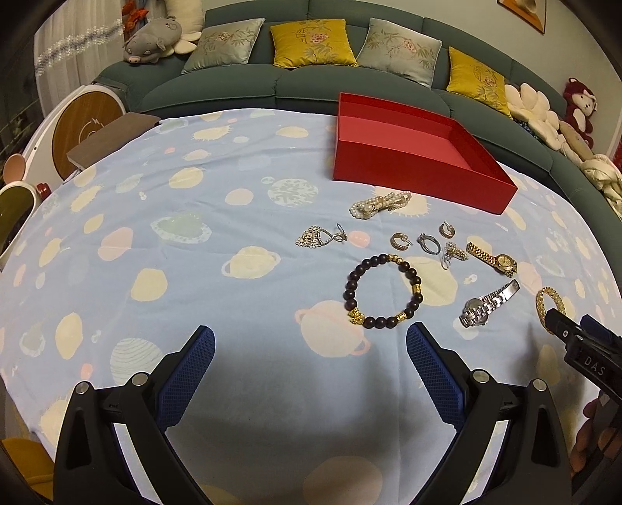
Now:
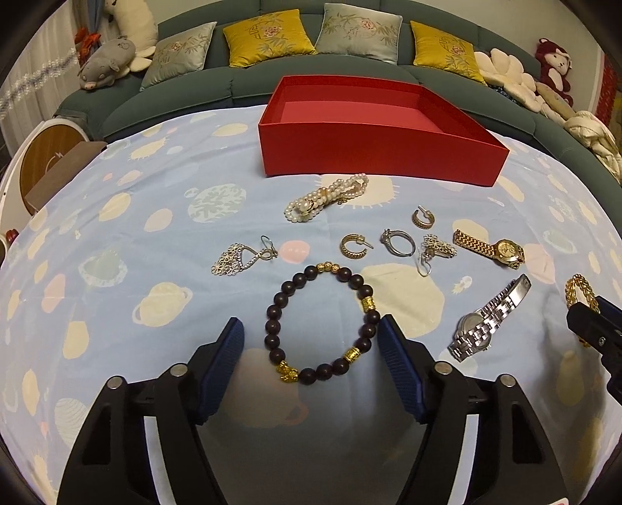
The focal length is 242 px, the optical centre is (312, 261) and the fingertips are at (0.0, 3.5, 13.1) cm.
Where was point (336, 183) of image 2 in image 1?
[390, 195]
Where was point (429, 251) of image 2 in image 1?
[449, 253]
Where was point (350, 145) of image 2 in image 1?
[401, 168]
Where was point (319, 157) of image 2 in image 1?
[375, 172]
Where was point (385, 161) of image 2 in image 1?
[423, 184]
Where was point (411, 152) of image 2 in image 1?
[444, 181]
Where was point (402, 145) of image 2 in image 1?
[438, 174]
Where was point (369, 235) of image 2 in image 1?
[410, 236]
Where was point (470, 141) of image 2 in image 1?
[488, 178]
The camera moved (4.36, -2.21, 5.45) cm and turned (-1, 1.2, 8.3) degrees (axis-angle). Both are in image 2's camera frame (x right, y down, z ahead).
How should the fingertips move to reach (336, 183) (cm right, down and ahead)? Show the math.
Same point in image 1: (390, 195)
Lens distortion: too large to triangulate
Depth by eye ≈ 16.7 cm
Right of the camera ≈ 1.7 cm
Down from the camera ≈ -5.6 cm
Offset = (right, down, depth) − fingertips = (1.7, -5.6, 16.7) − (0.0, 3.5, 13.1) = (1.7, -9.1, 3.6) cm
Would closing now pinch that exact spot? no
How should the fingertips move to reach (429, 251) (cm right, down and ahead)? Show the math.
Same point in image 1: (449, 253)
Lens distortion: too large to triangulate
Depth by eye ≈ 14.4 cm
Right of the camera ≈ 7.6 cm
Down from the camera ≈ -0.7 cm
Offset = (right, down, depth) − fingertips = (7.6, -0.7, 14.4) − (0.0, 3.5, 13.1) = (7.6, -4.2, 1.3) cm
Would closing now pinch that exact spot? no
